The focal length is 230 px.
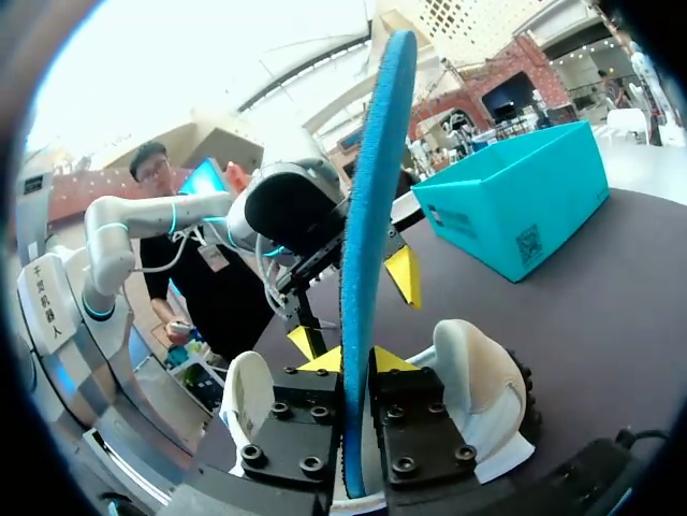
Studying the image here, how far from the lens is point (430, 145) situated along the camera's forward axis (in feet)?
16.879

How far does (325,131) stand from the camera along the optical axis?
6.339 m

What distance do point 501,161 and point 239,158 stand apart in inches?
268.95

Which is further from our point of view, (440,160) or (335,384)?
(440,160)

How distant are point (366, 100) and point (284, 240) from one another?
7.554m

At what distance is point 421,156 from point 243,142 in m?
4.954

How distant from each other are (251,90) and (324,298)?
24.038 feet

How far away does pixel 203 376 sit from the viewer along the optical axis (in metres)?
1.516

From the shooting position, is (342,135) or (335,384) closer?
(335,384)

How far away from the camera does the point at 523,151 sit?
0.387 metres

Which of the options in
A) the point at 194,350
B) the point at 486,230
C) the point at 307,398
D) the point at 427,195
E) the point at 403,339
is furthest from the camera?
the point at 194,350

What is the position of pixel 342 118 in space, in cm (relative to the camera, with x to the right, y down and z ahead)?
(-52.9, -460.9, 610.2)

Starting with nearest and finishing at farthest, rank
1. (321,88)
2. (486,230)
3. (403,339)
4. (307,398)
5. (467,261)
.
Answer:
(307,398)
(486,230)
(403,339)
(467,261)
(321,88)

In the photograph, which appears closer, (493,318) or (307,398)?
(307,398)

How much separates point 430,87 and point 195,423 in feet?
27.296

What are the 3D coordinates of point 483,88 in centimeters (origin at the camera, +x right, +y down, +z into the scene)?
(339.1, -479.9, 407.1)

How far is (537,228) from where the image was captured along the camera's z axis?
0.219 meters

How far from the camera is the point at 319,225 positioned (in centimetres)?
21.7

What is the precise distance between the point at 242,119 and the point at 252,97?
0.838m

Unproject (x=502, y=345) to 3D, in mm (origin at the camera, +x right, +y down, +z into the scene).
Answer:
(146, 83, 187)

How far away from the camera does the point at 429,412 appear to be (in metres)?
0.063

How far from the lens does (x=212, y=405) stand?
164.2cm

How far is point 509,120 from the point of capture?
13.232 feet
